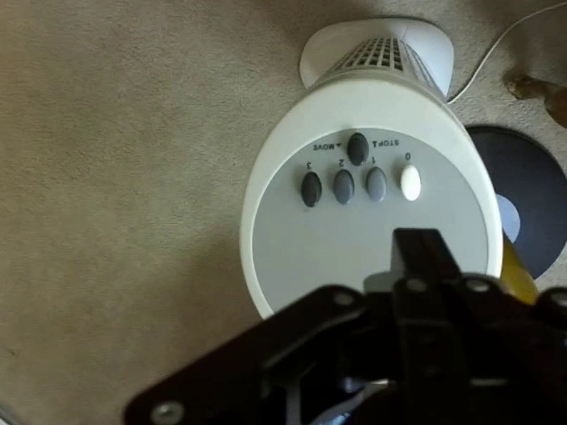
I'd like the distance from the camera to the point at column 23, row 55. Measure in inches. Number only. 41.8
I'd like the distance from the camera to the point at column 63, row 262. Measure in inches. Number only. 47.9
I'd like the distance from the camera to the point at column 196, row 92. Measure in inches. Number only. 40.6
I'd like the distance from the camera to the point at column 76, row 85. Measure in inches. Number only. 42.0
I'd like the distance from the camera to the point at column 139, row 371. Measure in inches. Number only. 51.0
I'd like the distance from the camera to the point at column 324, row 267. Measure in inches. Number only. 11.5
